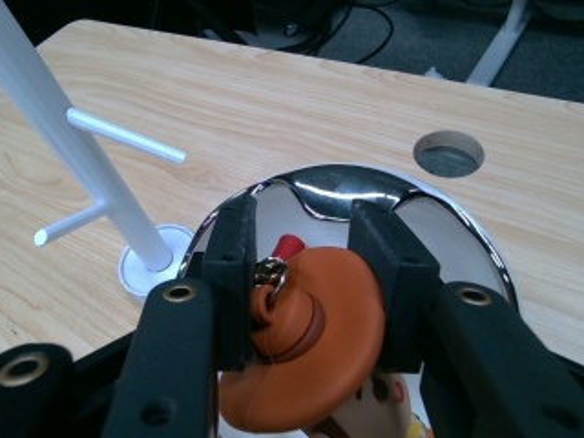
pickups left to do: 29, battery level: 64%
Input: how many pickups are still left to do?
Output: there are 29 pickups left to do.
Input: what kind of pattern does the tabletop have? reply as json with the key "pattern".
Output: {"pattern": "wood grain"}
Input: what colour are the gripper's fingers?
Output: the gripper's fingers are black.
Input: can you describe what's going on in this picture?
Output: a black gripper is reaching over a wooden-looking table and holding a small toy figure that wears a hat. below it is a shiny, round, metallic dish, and a stand with pegs is off to the left. some dark cables and carpet are visible in the background.
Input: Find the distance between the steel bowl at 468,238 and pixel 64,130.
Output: About 172 mm
